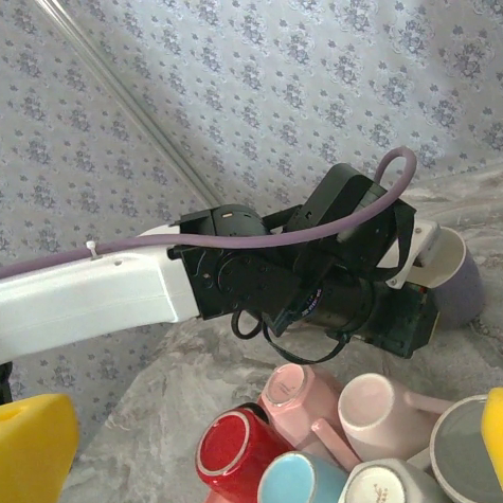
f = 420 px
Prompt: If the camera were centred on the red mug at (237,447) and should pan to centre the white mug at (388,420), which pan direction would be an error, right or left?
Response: Left.

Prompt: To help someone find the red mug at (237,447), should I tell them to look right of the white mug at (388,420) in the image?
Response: No.

